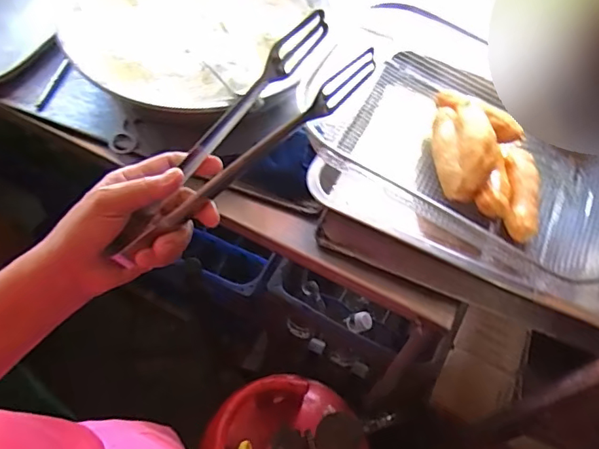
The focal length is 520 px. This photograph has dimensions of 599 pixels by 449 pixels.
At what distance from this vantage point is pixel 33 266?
1.132 ft

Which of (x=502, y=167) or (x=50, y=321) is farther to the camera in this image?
(x=502, y=167)

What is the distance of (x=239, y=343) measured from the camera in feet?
3.740

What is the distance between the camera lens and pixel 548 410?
0.488 m

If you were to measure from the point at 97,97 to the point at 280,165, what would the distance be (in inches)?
9.95

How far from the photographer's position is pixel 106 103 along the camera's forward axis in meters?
0.634

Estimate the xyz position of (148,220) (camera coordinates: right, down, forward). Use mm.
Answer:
(-110, -3, 377)

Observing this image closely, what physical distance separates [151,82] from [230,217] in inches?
7.22

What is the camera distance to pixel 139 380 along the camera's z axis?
1175 mm

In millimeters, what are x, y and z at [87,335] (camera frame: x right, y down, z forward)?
(-472, 247, 1160)

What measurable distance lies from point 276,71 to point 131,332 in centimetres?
94.1

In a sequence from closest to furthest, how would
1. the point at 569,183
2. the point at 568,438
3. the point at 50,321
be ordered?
the point at 50,321 < the point at 568,438 < the point at 569,183

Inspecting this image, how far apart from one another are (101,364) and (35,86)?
72.8 centimetres

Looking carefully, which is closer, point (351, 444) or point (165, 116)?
point (165, 116)

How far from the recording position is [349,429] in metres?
0.805

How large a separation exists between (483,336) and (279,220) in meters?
0.524

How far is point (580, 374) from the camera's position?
443mm

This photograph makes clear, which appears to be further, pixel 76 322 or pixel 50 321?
pixel 76 322

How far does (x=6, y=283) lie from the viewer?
0.345 m

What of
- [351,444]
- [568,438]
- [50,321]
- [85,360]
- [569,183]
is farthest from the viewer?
[85,360]

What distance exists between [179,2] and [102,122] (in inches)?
7.17

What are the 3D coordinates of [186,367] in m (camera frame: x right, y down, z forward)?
(-0.262, 0.331, 1.201)

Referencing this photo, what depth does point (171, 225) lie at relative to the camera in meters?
0.369
